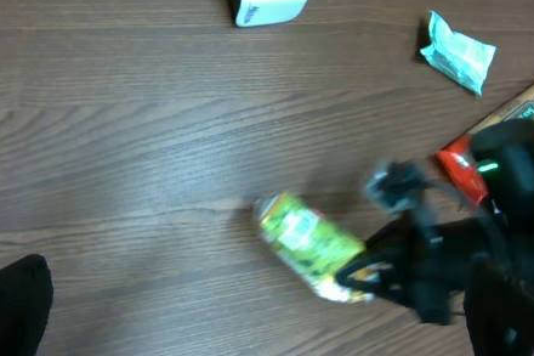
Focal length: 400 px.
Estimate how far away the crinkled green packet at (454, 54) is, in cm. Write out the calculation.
Actual span: about 6.4 cm
Edge pixels: (444, 73), (465, 36)
Span in pixels = sqrt((465 - 444)^2 + (73 - 36)^2) = 43 px
Distance from the camera = focal length * actual span / span in pixels = 400 * 6.4 / 43 = 59.5 cm
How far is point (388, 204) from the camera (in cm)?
34.6
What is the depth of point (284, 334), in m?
0.441
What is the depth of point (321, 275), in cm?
38.2
